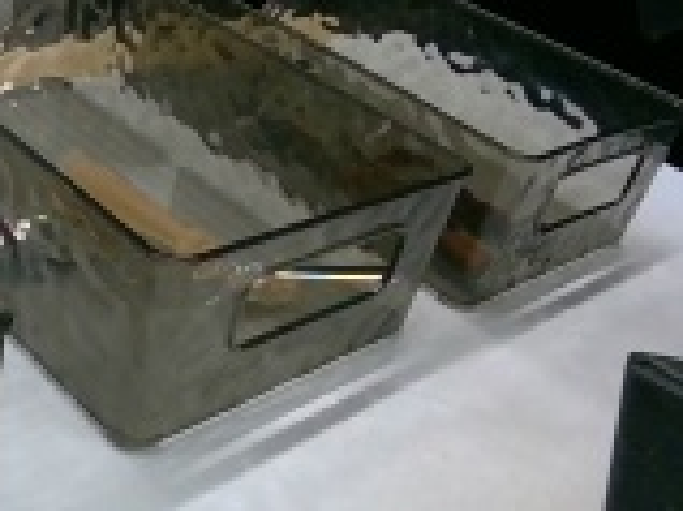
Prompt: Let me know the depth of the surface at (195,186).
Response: ~17.9 in

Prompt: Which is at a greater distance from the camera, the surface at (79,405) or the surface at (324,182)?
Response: the surface at (324,182)

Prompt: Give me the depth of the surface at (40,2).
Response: ~19.0 in

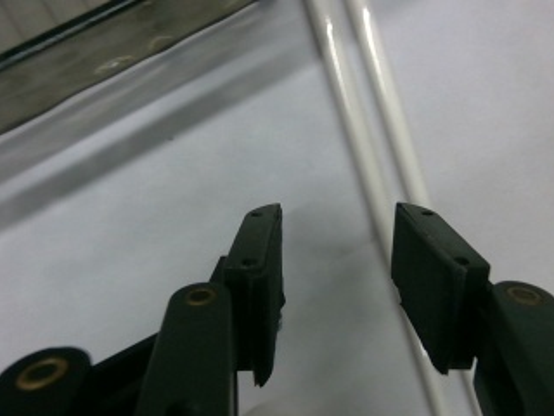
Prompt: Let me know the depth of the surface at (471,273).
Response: ~2.6 in

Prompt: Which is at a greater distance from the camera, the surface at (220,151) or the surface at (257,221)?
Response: the surface at (220,151)

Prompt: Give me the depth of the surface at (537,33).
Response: ~4.8 in

